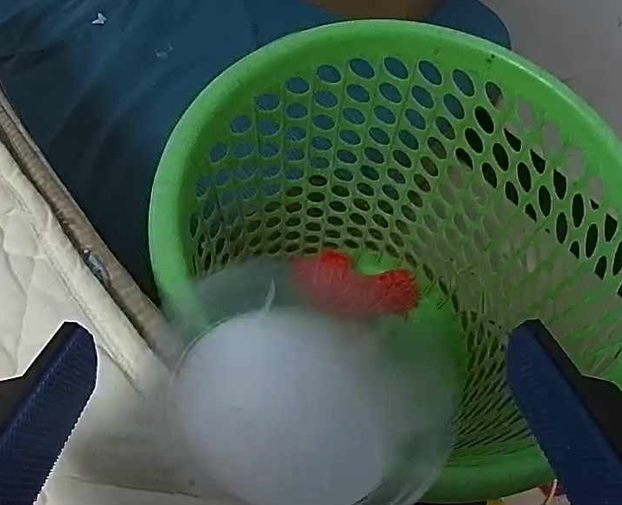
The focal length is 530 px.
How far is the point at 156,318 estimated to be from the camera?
6.75 inches

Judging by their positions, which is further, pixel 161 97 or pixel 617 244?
pixel 161 97

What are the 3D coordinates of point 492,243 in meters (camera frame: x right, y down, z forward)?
(0.138, -0.004, 0.388)

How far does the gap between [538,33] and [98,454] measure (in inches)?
34.72

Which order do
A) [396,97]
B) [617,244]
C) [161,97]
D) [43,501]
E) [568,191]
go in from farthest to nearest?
[161,97] > [396,97] > [568,191] > [617,244] > [43,501]

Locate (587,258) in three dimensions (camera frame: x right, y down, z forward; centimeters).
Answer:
(17.1, 0.8, 29.9)

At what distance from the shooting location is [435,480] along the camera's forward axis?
17.8 centimetres

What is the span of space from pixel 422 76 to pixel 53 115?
47.4 cm

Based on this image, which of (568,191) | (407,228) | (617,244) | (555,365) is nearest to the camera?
(555,365)

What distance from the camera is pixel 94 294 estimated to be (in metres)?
0.163

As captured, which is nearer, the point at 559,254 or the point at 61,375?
the point at 61,375

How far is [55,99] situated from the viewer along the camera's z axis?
1.954 ft

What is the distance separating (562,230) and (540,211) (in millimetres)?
21

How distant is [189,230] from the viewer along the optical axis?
23.1cm

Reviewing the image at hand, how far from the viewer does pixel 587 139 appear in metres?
0.287

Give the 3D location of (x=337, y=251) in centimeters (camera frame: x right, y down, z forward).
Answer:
(2.3, -0.1, 47.1)

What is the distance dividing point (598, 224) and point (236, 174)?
220 mm

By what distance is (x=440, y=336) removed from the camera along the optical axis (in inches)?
17.89

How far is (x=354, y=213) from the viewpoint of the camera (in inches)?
17.11

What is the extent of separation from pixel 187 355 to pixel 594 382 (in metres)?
0.123

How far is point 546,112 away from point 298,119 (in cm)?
15.8

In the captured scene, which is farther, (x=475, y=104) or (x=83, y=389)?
(x=475, y=104)

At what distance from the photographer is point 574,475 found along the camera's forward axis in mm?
81
